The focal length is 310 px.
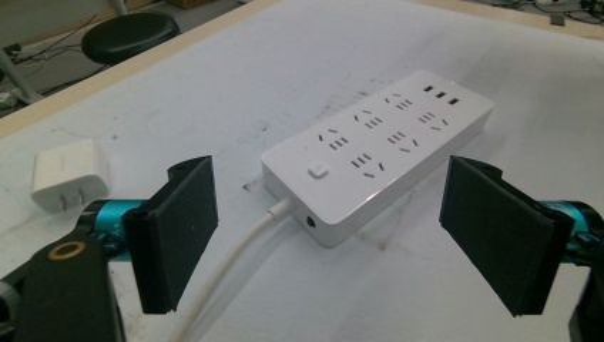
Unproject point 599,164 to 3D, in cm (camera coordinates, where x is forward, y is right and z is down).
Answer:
(27.6, 26.8, -0.5)

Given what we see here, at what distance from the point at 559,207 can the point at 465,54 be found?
411 mm

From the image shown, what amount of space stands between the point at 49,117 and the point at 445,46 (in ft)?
1.651

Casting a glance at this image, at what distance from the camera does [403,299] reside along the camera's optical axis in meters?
0.194

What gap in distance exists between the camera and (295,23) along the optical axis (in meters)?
0.495

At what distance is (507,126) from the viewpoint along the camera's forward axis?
1.029 feet

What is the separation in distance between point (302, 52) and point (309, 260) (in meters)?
0.310

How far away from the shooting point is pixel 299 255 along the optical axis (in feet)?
0.707

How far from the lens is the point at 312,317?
18.7 cm

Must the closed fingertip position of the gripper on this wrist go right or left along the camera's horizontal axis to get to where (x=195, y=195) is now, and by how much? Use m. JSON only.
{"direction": "left", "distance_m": 0.041}

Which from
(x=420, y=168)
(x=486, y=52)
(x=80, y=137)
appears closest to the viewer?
(x=420, y=168)

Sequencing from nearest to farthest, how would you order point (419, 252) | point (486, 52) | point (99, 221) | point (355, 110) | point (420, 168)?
point (99, 221), point (419, 252), point (420, 168), point (355, 110), point (486, 52)

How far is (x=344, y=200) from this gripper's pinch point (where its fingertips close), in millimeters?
102

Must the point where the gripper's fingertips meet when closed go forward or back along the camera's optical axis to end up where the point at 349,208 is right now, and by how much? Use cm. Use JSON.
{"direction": "forward", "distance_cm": 9.5}

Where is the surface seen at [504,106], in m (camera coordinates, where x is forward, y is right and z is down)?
(0.338, 0.226, -0.070)

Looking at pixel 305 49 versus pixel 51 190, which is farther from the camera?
pixel 305 49

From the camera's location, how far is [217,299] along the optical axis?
194mm

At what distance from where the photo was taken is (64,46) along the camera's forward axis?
1.953 m

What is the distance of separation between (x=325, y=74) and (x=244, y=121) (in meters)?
0.129

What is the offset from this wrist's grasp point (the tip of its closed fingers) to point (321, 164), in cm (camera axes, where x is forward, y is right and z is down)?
(12.1, 0.5, -1.1)

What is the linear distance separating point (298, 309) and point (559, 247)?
153 millimetres

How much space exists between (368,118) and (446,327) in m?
0.169

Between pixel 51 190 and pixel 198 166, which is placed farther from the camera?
pixel 51 190

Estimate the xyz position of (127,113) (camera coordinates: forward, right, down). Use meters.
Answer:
(0.333, -0.188, -0.061)

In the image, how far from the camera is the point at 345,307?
0.191 metres

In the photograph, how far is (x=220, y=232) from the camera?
0.751 ft

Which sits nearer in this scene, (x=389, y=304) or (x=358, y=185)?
(x=389, y=304)
